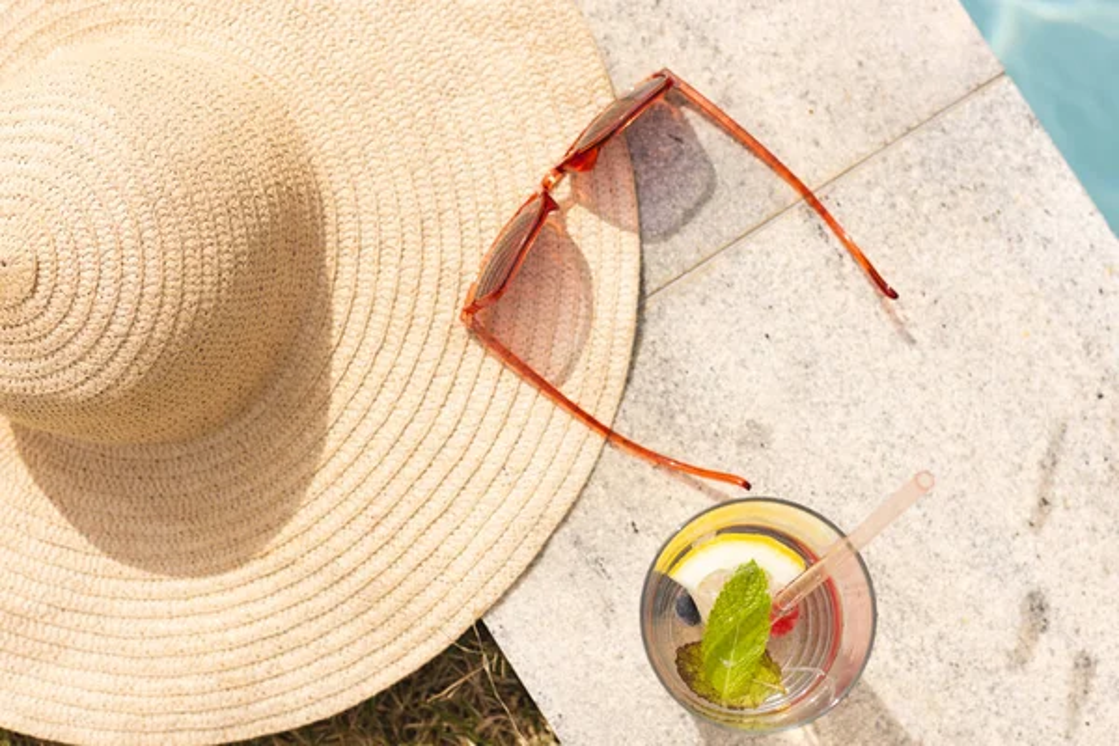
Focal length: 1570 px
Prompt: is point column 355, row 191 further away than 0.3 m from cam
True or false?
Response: true

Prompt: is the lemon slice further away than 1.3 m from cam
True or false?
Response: false

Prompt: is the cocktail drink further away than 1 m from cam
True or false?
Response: false

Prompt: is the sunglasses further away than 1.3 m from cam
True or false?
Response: false

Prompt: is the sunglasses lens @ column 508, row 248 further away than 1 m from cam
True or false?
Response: false

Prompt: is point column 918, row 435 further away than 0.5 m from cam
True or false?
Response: true

